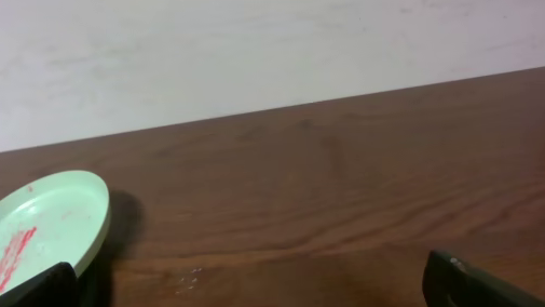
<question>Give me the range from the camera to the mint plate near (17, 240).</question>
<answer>0.347 metres</answer>
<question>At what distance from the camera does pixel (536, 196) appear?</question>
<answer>0.369 metres</answer>
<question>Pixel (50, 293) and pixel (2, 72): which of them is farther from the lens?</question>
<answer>pixel (2, 72)</answer>
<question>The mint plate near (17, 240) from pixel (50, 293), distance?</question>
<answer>0.352 metres</answer>
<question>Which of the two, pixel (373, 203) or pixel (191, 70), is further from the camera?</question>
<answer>pixel (191, 70)</answer>
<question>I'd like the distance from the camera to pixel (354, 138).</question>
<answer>0.504 metres</answer>
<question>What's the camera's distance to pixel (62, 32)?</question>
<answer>0.516 metres</answer>
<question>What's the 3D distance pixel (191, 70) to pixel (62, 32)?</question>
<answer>0.207 metres</answer>
